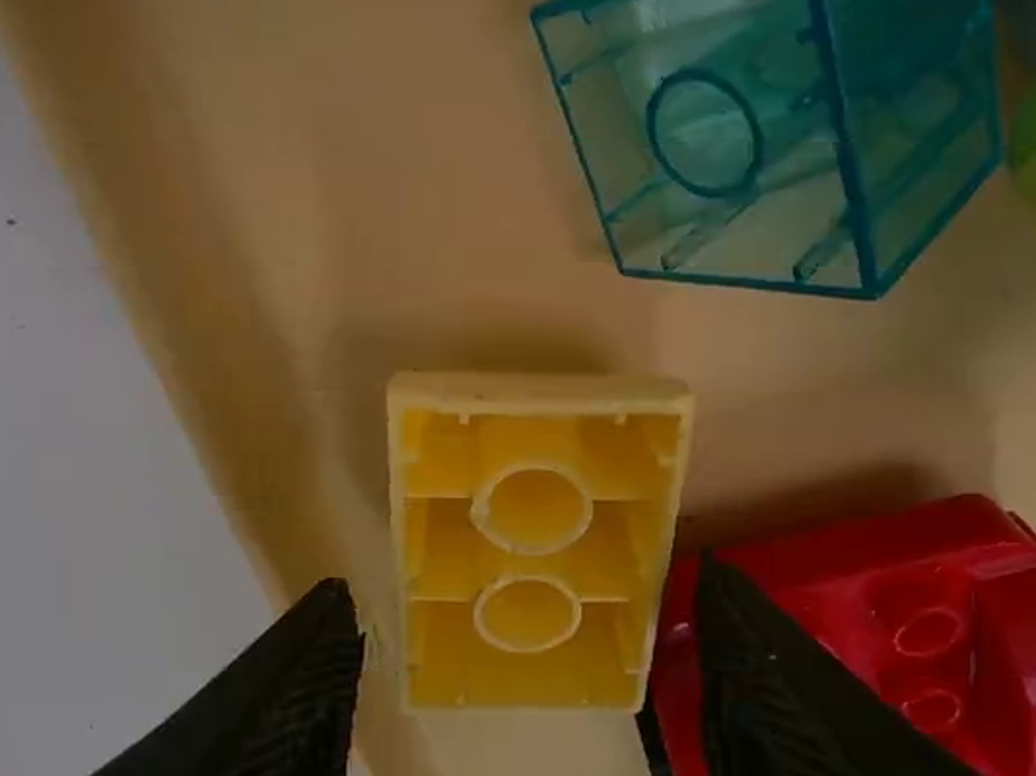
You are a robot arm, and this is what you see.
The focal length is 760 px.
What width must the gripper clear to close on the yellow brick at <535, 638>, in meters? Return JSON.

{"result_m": 0.032}

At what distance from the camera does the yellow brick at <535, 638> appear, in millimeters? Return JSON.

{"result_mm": 92}

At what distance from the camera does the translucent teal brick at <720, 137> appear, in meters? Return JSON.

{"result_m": 0.074}

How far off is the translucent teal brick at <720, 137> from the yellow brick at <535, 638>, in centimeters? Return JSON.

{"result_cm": 6.2}

